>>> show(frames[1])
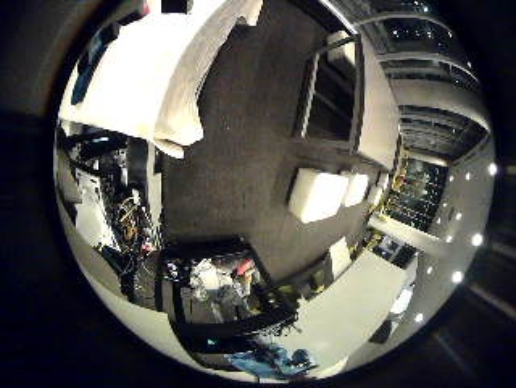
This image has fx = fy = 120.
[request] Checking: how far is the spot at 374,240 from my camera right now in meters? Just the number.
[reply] 3.55
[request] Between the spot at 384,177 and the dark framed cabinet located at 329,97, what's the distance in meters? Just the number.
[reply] 3.73
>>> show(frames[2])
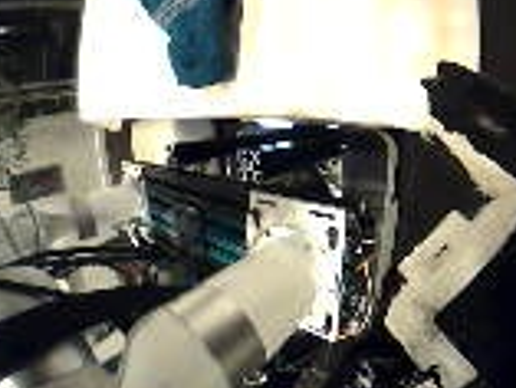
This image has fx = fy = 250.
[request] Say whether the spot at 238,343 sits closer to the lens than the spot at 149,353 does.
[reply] no
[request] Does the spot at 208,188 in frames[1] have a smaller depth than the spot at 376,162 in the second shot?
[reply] no
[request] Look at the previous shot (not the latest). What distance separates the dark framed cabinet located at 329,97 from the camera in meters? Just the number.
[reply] 1.42
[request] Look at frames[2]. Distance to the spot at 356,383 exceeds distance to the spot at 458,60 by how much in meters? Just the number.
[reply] 0.76
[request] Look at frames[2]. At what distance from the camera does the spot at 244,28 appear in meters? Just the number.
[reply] 0.35
